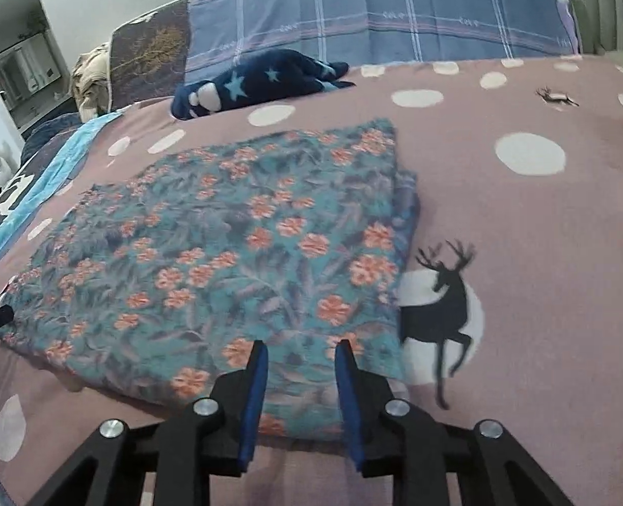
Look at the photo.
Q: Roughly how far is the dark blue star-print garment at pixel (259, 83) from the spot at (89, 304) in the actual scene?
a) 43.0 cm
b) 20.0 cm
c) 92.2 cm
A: a) 43.0 cm
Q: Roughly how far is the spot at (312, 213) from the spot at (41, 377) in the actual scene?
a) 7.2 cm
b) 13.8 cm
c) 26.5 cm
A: c) 26.5 cm
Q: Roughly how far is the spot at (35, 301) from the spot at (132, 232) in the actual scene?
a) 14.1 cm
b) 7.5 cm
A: a) 14.1 cm
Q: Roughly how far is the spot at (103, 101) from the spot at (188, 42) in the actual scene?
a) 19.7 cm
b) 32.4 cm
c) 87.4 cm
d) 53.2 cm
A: d) 53.2 cm
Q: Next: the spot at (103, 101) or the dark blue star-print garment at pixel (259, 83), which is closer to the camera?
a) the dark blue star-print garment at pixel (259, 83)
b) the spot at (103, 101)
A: a) the dark blue star-print garment at pixel (259, 83)
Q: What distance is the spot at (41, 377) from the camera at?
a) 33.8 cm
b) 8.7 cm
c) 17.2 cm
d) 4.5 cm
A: c) 17.2 cm
